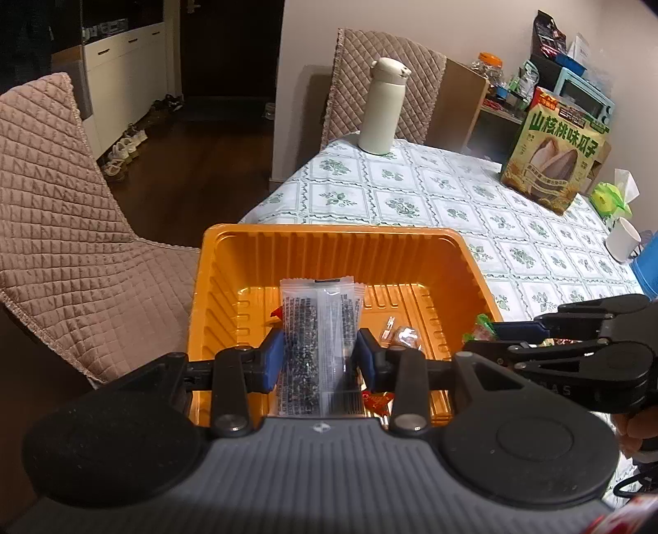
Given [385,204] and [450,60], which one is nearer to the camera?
[385,204]

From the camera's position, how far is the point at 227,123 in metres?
2.24

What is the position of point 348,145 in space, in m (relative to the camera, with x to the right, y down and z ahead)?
(0.054, -0.225, 0.573)

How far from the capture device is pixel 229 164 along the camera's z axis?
1822 millimetres

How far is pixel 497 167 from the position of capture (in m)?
0.64

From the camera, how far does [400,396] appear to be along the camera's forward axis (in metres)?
0.07

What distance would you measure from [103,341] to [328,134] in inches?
41.91

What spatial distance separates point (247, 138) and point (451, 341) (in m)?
2.14

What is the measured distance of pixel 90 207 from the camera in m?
0.56

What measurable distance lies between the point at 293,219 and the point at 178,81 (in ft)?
9.69

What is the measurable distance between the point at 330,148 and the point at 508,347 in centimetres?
47.3

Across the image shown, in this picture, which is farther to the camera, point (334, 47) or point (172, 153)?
point (172, 153)

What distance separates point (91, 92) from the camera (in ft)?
4.23

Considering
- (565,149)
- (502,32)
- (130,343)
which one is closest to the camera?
(565,149)

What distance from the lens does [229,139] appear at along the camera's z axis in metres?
2.05

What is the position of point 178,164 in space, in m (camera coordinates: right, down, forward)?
(-0.931, -0.623, 1.784)

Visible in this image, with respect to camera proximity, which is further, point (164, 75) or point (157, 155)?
point (164, 75)

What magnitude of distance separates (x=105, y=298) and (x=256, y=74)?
2.56 meters

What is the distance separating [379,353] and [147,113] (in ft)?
9.22

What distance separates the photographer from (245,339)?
0.28m

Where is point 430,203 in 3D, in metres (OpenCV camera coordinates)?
(0.179, -0.093, 0.477)

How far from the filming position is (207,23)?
6.705ft

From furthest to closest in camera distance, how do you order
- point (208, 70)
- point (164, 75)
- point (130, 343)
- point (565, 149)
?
point (208, 70) > point (164, 75) > point (130, 343) > point (565, 149)
